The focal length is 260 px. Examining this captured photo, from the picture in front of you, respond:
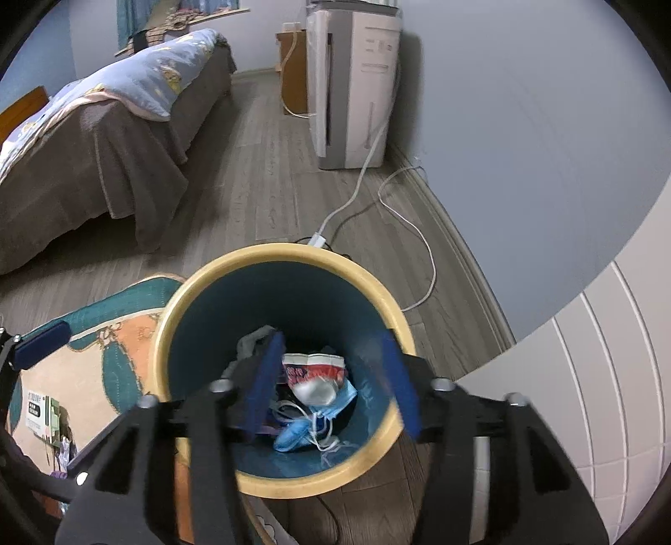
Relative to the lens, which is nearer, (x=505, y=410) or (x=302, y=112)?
(x=505, y=410)

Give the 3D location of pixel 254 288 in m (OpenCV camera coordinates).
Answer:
(-0.097, 0.017, 0.311)

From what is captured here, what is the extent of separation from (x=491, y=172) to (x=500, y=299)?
0.268m

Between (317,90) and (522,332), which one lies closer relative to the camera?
(522,332)

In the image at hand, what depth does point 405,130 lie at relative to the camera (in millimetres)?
743

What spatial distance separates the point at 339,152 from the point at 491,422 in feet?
2.897

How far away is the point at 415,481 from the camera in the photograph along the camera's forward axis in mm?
337

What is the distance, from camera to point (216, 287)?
0.901ft

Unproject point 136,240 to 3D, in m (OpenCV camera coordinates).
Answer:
(-0.583, -0.103, 0.601)

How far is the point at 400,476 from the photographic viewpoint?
0.345 m

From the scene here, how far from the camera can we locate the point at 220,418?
6.2cm

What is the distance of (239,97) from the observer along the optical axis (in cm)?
153.8

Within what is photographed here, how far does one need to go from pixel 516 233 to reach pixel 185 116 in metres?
1.134

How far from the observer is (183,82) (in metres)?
0.642

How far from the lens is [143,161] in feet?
1.668

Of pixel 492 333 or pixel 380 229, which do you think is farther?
pixel 380 229

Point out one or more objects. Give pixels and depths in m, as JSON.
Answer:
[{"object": "yellow-rimmed bin", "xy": [235, 268], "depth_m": 0.280}]

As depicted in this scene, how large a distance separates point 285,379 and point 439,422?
33.6 cm
